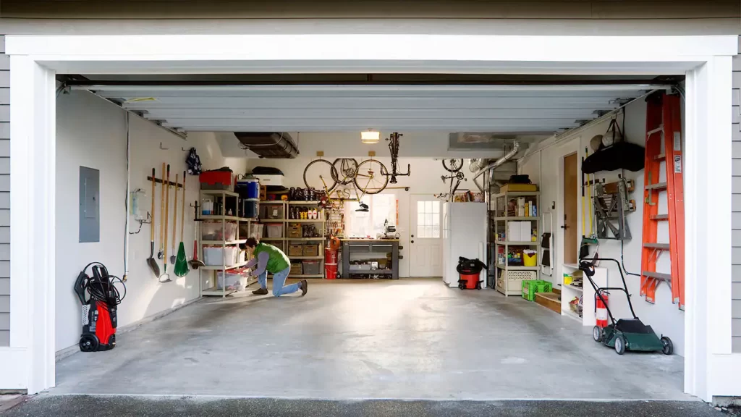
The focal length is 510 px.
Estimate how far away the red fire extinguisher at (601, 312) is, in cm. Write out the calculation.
Opposite edges: (602, 293), (603, 327)
Physical size ≈ 37.3 cm
Size in pixels = sqrt((603 - 602)^2 + (327 - 293)^2) = 34 px
Distance from the camera = focal length * physical size / size in pixels = 510 * 37.3 / 34 = 559.5 cm
